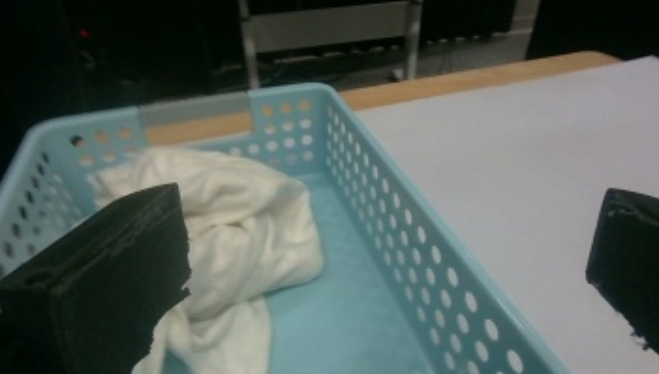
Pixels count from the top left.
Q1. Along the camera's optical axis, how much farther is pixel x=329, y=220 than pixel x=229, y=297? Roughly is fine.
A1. 83 mm

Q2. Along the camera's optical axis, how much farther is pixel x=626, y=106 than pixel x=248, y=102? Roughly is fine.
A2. 149 mm

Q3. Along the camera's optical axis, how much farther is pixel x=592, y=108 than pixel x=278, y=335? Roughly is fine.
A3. 226 mm

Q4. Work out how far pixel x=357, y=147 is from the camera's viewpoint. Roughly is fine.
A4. 284 mm

